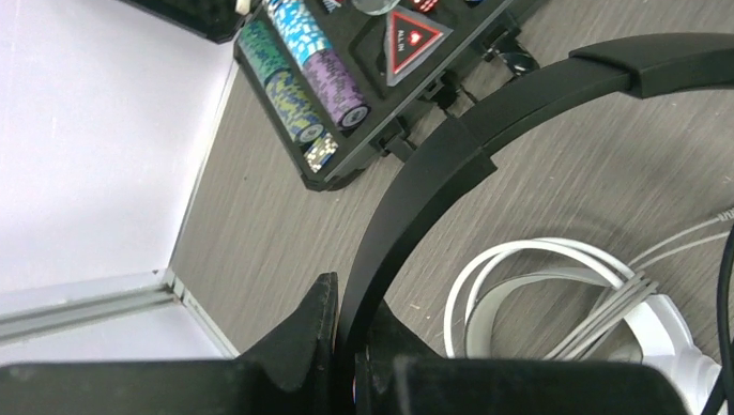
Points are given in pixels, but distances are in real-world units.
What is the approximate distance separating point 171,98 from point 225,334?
33.2cm

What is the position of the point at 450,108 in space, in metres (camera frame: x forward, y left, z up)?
(0.414, -0.074, 0.087)

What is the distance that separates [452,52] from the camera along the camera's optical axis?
0.377 metres

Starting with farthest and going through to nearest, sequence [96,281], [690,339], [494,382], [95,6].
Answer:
[96,281], [95,6], [690,339], [494,382]

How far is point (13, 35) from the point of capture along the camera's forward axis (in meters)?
0.437

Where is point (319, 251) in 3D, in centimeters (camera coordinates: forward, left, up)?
(53.9, 5.6, -5.2)

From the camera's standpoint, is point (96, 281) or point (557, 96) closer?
point (557, 96)

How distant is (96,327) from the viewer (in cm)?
66.1

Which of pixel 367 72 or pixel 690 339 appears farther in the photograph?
pixel 367 72

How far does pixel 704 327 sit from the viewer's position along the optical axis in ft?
1.091

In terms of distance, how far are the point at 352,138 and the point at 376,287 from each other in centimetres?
36.0

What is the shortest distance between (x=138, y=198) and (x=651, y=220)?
1.992 feet

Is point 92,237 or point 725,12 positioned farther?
point 92,237

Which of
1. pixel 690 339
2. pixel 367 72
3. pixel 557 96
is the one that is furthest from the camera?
pixel 367 72

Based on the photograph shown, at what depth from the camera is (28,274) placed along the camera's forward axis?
1.901 feet

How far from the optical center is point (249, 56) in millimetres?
496

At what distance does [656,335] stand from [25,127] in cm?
61.0

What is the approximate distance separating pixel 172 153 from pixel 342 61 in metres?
0.324

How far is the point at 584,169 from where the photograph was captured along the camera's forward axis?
1.224ft

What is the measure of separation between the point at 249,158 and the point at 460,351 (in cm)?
35.4

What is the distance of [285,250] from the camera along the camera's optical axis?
0.572m

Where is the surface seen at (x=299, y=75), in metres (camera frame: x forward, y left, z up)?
(0.473, 0.069, 0.134)

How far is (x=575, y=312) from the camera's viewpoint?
382mm
